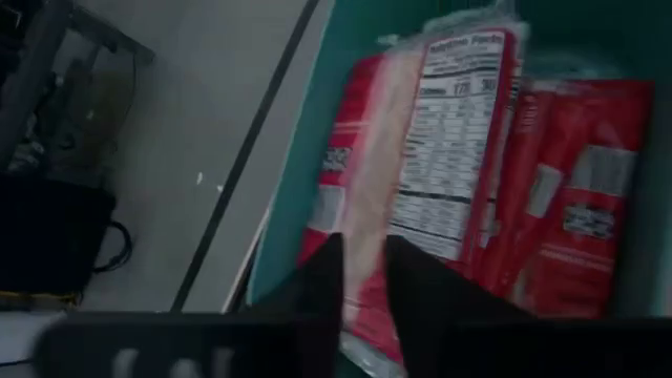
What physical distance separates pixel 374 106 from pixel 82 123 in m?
2.467

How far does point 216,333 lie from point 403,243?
69mm

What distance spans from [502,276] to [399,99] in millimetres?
109

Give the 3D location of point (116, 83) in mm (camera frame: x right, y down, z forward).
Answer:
(-1328, -650, 2006)

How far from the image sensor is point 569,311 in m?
0.179

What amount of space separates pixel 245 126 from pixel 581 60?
1303 mm

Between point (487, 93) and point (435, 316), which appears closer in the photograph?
point (435, 316)

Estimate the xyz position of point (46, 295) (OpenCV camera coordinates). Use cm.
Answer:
(-155.2, 54.8, 178.6)

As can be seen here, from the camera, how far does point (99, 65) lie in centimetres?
214.9

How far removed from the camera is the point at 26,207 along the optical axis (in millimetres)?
1522

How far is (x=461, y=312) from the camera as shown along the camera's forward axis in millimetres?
60

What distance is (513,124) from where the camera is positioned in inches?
7.22

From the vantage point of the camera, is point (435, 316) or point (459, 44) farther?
point (459, 44)

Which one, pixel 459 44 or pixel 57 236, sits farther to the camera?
pixel 57 236

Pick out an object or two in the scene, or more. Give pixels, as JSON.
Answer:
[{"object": "bags", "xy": [462, 137]}]

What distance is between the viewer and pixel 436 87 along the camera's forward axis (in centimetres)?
17.9

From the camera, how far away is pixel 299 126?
0.639 ft

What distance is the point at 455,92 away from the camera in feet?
0.565
